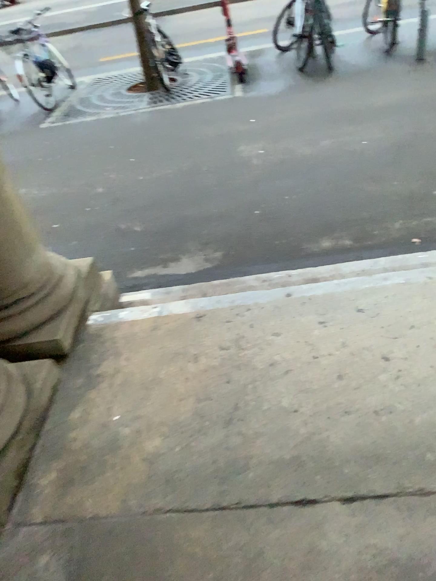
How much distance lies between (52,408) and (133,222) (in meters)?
1.71

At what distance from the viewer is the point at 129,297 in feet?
8.07

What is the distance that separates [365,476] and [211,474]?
1.41ft

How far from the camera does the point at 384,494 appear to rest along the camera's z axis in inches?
49.5

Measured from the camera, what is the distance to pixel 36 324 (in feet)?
6.27

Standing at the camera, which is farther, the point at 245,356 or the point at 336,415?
the point at 245,356

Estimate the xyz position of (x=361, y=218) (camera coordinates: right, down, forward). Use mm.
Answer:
(831, -383, 2768)

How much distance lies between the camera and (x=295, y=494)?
51.2 inches

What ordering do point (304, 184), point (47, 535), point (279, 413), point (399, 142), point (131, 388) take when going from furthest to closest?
point (399, 142) > point (304, 184) > point (131, 388) > point (279, 413) > point (47, 535)

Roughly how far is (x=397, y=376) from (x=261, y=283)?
34.1 inches

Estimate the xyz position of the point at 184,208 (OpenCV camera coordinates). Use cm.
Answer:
(-22, -51, 325)

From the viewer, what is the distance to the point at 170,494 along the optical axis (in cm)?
136

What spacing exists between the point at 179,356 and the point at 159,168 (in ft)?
8.05

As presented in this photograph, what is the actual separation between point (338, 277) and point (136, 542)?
4.45 ft

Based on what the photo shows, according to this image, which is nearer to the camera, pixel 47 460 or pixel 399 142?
pixel 47 460

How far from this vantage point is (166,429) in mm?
1557

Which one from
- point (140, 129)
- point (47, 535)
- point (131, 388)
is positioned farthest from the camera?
point (140, 129)

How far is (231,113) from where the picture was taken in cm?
477

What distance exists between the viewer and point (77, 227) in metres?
3.28

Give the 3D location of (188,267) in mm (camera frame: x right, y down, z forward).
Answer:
(-155, -90, 2617)

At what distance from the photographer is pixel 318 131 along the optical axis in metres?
3.99

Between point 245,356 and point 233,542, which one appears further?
point 245,356

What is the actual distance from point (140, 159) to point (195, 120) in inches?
37.5
